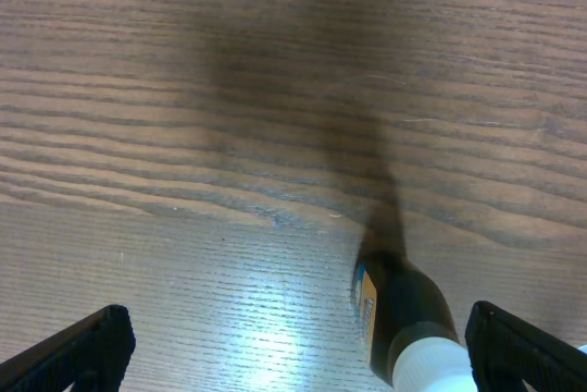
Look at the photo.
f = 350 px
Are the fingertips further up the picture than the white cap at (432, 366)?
Yes.
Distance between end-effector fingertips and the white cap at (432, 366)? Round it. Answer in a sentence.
From the fingertips, the distance to the white cap at (432, 366) comes to 5 centimeters.
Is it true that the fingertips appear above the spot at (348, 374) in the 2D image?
Yes.
